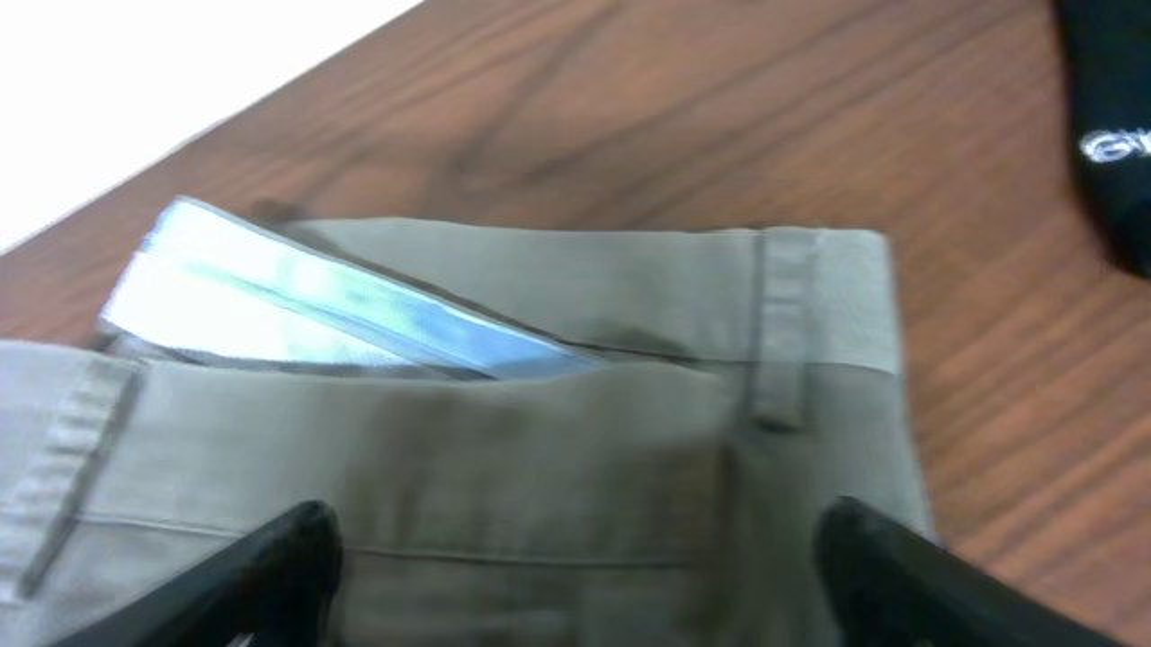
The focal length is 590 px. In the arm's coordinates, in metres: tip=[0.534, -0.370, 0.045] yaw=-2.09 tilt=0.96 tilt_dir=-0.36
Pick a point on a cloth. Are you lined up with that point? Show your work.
Cloth: at (581, 509)
Going straight down, the gripper lands at: (600, 548)
Gap right in the image ~ -0.004 m
Gap up in the image ~ 0.007 m
Image right, in the arm's axes = (cos(yaw), sin(yaw)) = (cos(-2.09), sin(-2.09)) = (-0.496, -0.868)
Image up, in the arm's axes = (-sin(yaw), cos(yaw)) = (0.868, -0.496)
Move = gap right * image right + gap up * image up = -0.004 * (-0.496, -0.868) + 0.007 * (0.868, -0.496) = (0.008, 0.000) m
Target = tip + move = (0.534, -0.370) + (0.008, 0.000) = (0.542, -0.370) m
Length of the move = sqrt(0.008**2 + 0.000**2) = 0.008 m
Lined up (within 0.02 m)? 0.008 < 0.02, so yes
